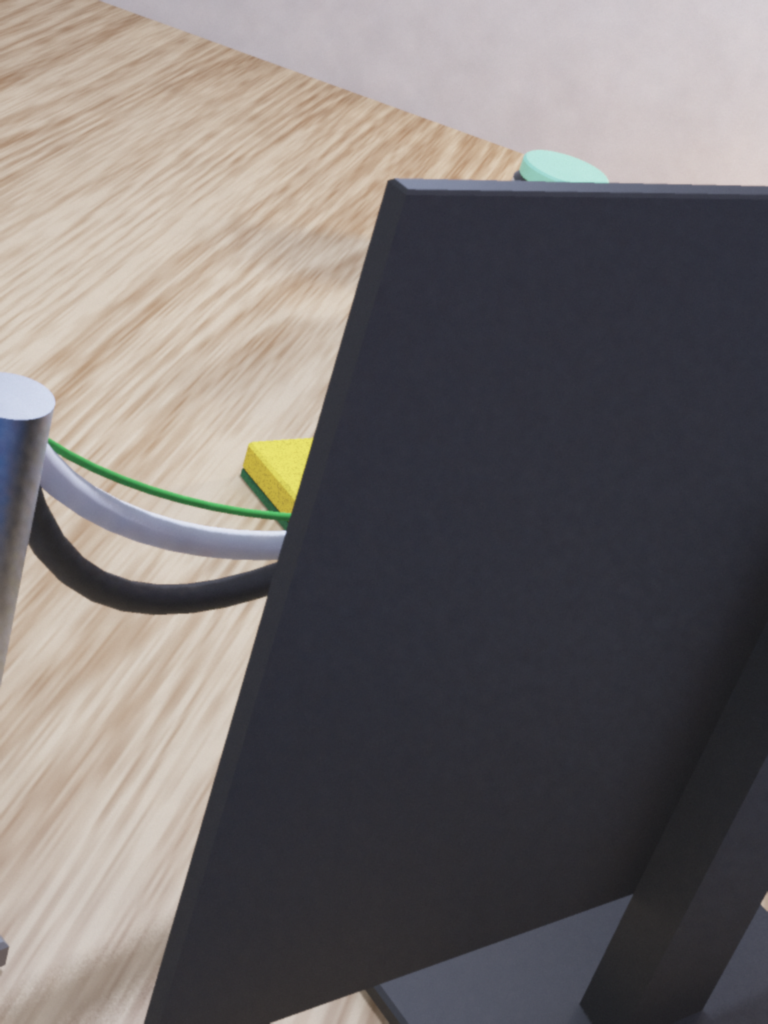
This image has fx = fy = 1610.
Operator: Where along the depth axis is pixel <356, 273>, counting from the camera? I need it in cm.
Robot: 134.4 cm.
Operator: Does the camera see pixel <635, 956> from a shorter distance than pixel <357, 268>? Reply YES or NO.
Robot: YES.
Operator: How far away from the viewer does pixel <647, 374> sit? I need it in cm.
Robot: 46.9 cm.
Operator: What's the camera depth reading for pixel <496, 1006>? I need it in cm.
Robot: 68.9 cm.
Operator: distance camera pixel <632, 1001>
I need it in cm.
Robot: 67.6 cm.
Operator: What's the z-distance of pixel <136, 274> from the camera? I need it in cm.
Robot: 122.6 cm.
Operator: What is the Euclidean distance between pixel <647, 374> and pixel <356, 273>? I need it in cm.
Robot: 89.5 cm.
